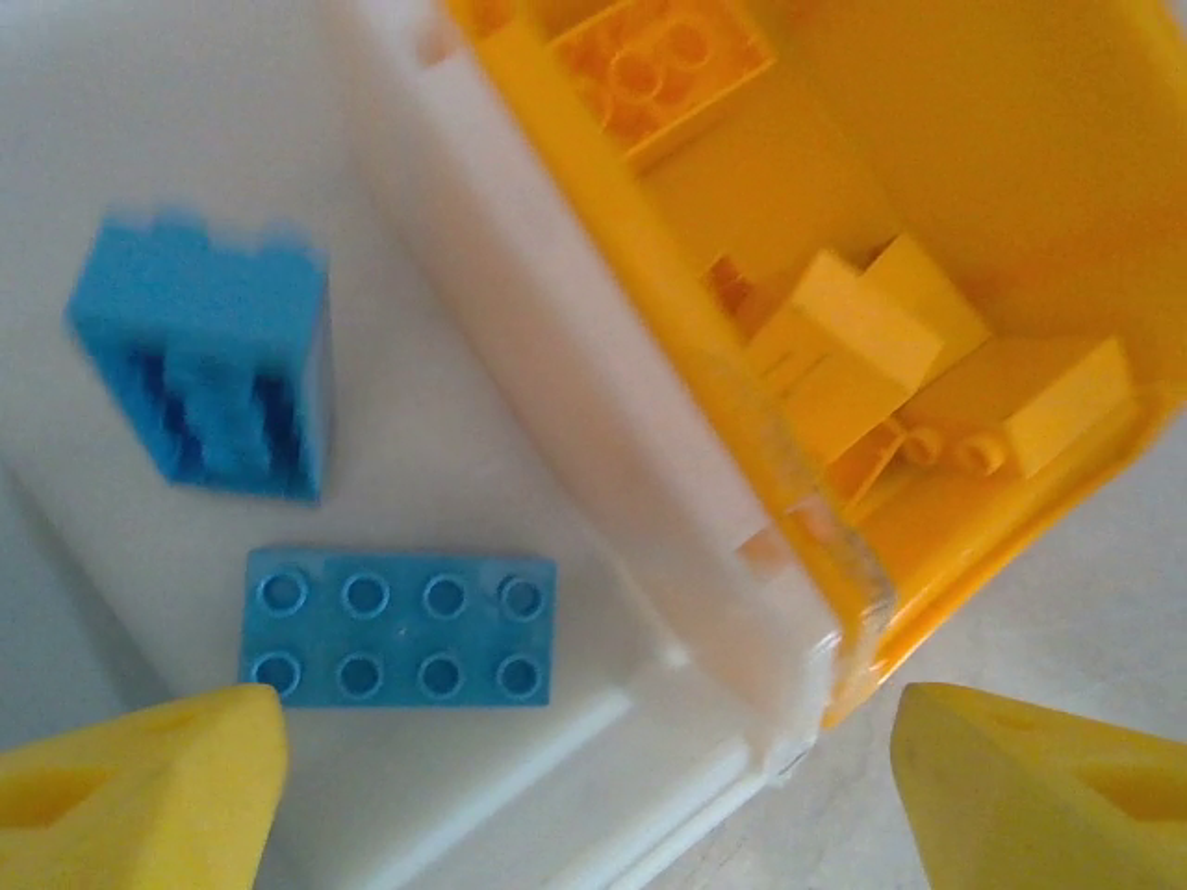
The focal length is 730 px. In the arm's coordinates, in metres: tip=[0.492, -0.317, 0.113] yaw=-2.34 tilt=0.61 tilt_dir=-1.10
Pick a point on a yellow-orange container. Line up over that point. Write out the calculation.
Yellow-orange container: pixel (1039, 167)
Going straight down, the gripper lands at: (522, 648)
Error right in the image ≈ 0.113 m
Error up in the image ≈ 0.104 m
Image right, in the arm's axes = (cos(yaw), sin(yaw)) = (cos(-2.34), sin(-2.34)) = (-0.696, -0.718)
Image up, in the arm's axes = (-sin(yaw), cos(yaw)) = (0.718, -0.696)
Move = error right · image right + error up · image up = 0.113 · (-0.696, -0.718) + 0.104 · (0.718, -0.696) = (-0.004, -0.154) m
Target = tip + move = (0.492, -0.317) + (-0.004, -0.154) = (0.488, -0.471) m
Distance to move = √((-0.004)² + (-0.154)²) = 0.154 m
Lined up to begin with (within 0.02 m)? 0.154 ≥ 0.02, so no
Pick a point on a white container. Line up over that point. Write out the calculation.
White container: pixel (559, 325)
Going straight down, the gripper lands at: (522, 648)
Error right in the image ≈ -0.001 m
Error up in the image ≈ 0.054 m
Image right, in the arm's axes = (cos(yaw), sin(yaw)) = (cos(-2.34), sin(-2.34)) = (-0.696, -0.718)
Image up, in the arm's axes = (-sin(yaw), cos(yaw)) = (0.718, -0.696)
Move = error right · image right + error up · image up = -0.001 · (-0.696, -0.718) + 0.054 · (0.718, -0.696) = (0.039, -0.037) m
Target = tip + move = (0.492, -0.317) + (0.039, -0.037) = (0.531, -0.354) m
Distance to move = √(0.039² + (-0.037)²) = 0.054 m
Lined up to begin with (within 0.02 m)? 0.054 ≥ 0.02, so no
